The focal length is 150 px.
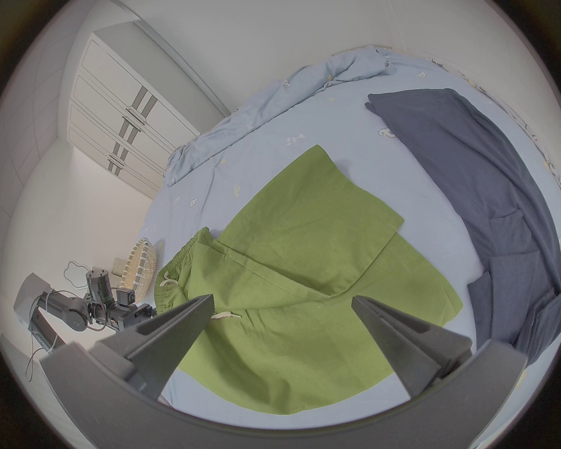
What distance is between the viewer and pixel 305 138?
0.343m

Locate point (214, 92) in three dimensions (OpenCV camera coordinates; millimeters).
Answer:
(-656, -1309, 1135)

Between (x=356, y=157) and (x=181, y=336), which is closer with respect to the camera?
(x=181, y=336)

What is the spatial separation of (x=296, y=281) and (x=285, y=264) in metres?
0.029

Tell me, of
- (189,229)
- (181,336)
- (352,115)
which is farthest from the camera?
(189,229)

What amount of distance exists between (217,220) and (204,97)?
157.0 cm

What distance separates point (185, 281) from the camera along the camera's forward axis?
28.4cm

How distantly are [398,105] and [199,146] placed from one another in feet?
2.852

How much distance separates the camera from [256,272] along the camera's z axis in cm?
20.7

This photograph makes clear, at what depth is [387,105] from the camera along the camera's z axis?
0.818 feet

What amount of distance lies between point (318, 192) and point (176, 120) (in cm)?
137.9

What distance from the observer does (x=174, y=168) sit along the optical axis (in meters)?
0.828

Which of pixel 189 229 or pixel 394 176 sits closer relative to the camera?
pixel 394 176

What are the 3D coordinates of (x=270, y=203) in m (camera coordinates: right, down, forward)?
(-0.016, -0.033, 0.241)

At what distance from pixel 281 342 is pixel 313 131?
0.432 metres

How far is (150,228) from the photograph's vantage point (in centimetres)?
69.5

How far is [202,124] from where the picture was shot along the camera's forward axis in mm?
1076

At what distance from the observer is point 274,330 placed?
174mm

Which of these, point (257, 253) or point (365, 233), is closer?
point (365, 233)

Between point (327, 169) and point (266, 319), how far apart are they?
0.779 feet

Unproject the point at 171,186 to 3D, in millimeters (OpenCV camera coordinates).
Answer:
(-688, -244, 825)

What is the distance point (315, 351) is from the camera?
14.0 cm

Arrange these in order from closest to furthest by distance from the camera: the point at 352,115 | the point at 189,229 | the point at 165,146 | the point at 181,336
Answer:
the point at 181,336 → the point at 352,115 → the point at 189,229 → the point at 165,146
